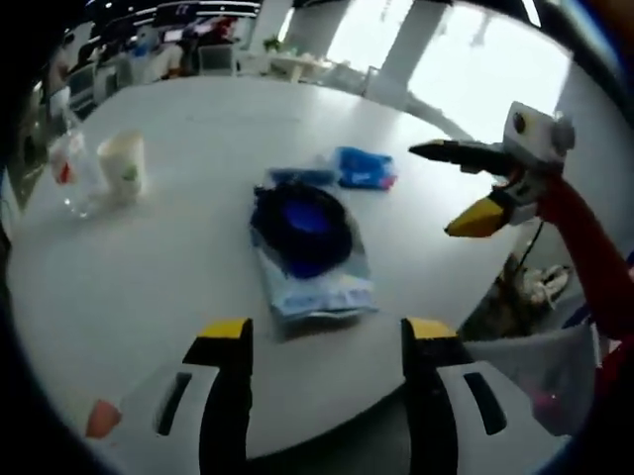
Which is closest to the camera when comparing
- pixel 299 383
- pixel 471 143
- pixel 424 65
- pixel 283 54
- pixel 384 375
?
pixel 299 383

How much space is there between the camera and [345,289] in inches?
7.87

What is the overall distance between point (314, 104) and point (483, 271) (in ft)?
2.39

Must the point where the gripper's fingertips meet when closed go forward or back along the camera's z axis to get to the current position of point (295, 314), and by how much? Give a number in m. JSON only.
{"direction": "forward", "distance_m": 0.036}

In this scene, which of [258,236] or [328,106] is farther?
[328,106]

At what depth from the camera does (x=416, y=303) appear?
0.769ft

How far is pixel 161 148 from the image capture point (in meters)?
0.27

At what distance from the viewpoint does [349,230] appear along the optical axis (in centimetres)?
25.5

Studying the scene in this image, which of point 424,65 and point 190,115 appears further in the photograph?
point 424,65

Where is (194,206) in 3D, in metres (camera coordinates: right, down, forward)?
(-0.160, -0.032, 0.221)

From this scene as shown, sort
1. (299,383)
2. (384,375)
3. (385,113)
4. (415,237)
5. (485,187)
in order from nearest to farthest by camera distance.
(299,383)
(384,375)
(415,237)
(485,187)
(385,113)

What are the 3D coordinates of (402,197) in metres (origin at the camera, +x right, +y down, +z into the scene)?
(0.153, -0.069, 0.392)

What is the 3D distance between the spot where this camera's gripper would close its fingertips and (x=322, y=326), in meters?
0.07

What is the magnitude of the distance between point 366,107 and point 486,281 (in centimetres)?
95.8

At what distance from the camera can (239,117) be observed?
0.42 m

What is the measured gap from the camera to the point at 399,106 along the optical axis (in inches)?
54.38

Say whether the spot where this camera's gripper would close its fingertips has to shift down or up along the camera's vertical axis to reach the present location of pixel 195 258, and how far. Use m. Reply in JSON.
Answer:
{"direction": "up", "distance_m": 0.024}

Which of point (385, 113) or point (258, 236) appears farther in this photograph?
point (385, 113)

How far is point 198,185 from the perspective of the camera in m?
0.24

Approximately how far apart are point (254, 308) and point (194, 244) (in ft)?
0.30

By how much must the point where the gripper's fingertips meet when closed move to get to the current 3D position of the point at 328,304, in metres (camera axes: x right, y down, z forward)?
(0.005, 0.013, 0.053)

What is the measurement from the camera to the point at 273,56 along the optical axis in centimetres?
235.6

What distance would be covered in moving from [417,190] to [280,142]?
315 mm

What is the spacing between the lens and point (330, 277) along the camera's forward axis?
8.39 inches

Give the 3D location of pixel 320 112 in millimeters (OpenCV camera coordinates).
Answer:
(-16, -388, 601)

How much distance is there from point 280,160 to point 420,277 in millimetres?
287

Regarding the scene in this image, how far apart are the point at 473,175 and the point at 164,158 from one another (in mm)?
1194
